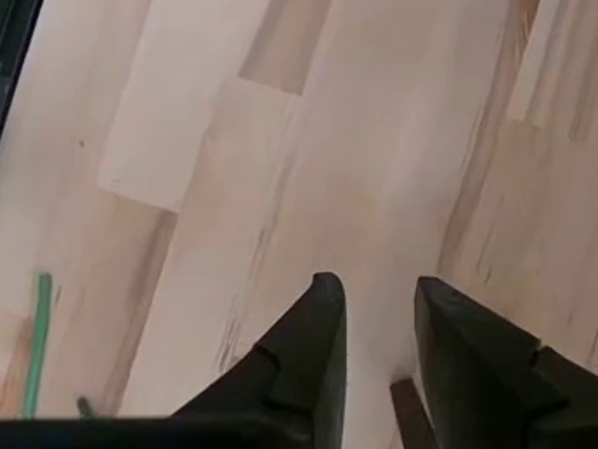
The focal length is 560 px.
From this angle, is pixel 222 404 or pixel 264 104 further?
pixel 264 104

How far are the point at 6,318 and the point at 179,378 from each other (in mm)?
88

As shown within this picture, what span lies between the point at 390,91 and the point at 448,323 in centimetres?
19.3

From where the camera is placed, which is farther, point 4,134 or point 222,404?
point 4,134

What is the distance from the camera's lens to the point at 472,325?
0.267ft

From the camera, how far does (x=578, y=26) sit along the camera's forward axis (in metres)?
0.249

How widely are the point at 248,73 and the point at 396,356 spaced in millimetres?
149

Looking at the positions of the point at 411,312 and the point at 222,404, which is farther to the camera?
the point at 411,312

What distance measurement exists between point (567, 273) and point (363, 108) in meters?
0.122

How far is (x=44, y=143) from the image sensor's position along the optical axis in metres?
0.273

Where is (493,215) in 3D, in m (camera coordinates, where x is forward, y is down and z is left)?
(0.255, -0.004, -0.090)

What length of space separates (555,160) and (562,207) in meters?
0.022

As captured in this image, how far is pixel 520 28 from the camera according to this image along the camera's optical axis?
25.1 centimetres

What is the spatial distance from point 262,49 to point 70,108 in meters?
0.096

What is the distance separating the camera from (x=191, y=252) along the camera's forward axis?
0.268 m

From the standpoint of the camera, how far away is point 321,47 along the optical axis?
26.0 cm

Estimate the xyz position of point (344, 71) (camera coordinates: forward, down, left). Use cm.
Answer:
(25.9, -7.2, -2.1)

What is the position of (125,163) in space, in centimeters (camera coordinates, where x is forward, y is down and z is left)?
(27.0, -2.9, 8.2)

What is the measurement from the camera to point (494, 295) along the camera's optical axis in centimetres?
25.6

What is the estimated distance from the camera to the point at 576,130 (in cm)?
25.0

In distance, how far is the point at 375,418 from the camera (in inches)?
10.32
